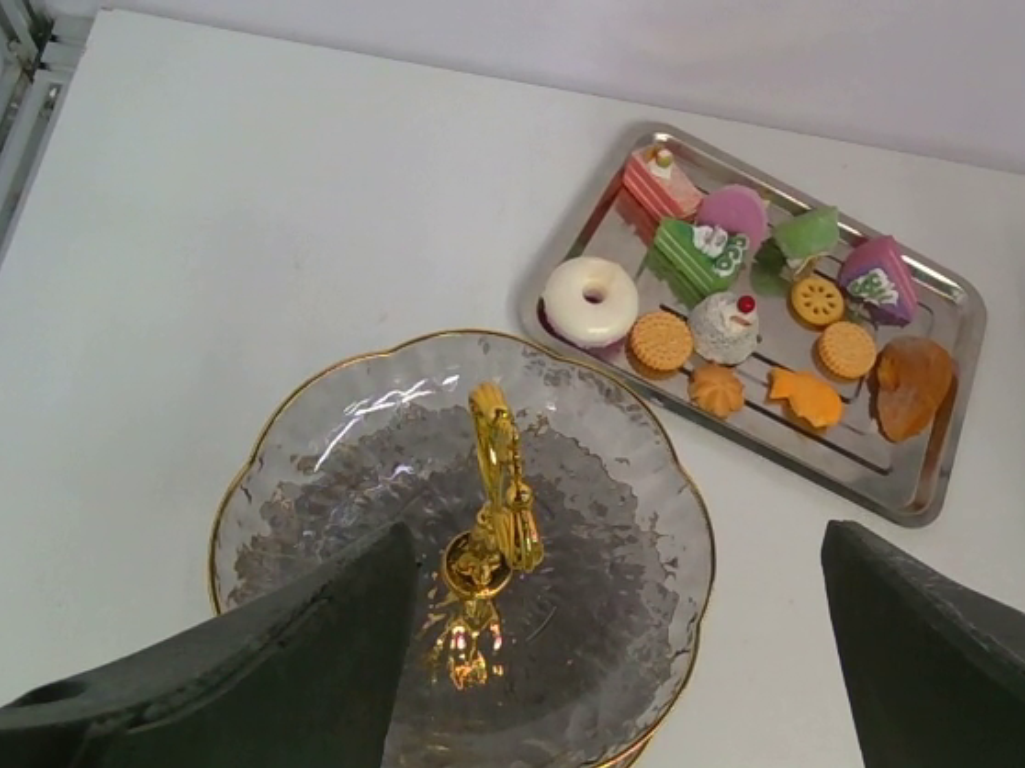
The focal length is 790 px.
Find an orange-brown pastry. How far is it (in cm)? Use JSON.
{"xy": [919, 362], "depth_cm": 62.4}
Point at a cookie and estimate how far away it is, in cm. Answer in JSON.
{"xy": [844, 350], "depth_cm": 62.6}
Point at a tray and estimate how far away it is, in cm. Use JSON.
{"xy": [886, 476], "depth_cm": 60.2}
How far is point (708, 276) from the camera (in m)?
0.603
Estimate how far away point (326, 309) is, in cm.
54.7
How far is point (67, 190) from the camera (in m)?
0.539
